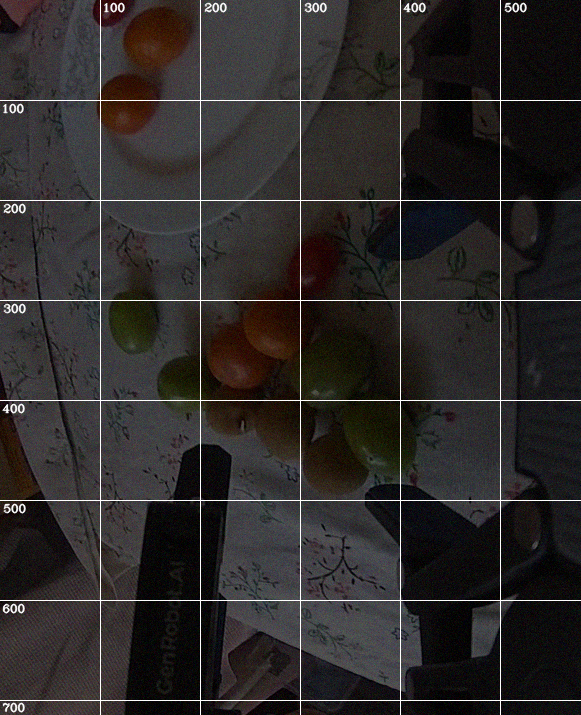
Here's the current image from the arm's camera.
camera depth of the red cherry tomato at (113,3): 229mm.
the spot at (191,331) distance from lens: 282mm.
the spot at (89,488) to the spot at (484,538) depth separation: 343mm.
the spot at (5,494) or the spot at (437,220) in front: The spot at (437,220).
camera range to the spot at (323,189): 207mm.
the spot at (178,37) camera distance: 211mm.
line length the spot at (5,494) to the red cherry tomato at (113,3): 536mm.
